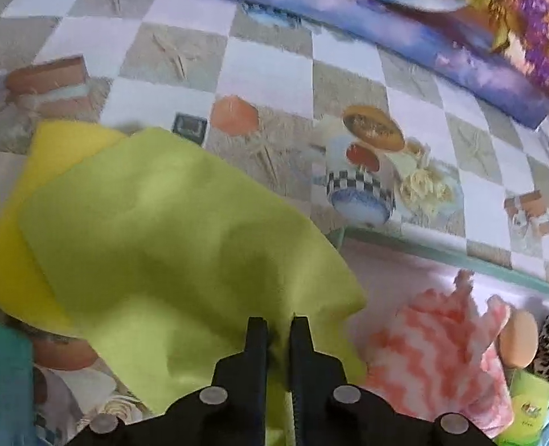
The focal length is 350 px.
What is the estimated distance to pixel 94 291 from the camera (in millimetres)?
129

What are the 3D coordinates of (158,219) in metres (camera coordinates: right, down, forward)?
(-0.050, -0.002, 0.144)

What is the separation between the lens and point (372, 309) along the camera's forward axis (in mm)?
192

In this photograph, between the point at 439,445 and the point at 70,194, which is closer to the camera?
the point at 439,445

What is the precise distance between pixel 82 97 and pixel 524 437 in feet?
1.247

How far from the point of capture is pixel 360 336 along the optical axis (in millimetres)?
185

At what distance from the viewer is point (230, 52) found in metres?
0.230

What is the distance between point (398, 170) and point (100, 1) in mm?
269

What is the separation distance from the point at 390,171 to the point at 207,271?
0.157m

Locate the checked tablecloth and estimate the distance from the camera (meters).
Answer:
(183, 35), 0.223 meters

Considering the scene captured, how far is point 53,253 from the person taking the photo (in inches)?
5.00

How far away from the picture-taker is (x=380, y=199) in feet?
0.741

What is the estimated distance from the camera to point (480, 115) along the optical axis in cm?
31.1

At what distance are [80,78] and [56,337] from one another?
0.157m

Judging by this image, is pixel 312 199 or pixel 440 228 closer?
pixel 312 199

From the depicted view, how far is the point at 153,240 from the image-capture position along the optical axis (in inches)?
5.55

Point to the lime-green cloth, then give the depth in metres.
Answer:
[183,245], 0.143 metres

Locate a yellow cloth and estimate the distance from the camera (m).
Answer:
(7, 245), 0.120 m

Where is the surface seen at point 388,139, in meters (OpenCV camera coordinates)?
(0.085, -0.063, 0.247)

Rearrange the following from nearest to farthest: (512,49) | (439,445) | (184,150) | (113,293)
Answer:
(439,445), (113,293), (184,150), (512,49)
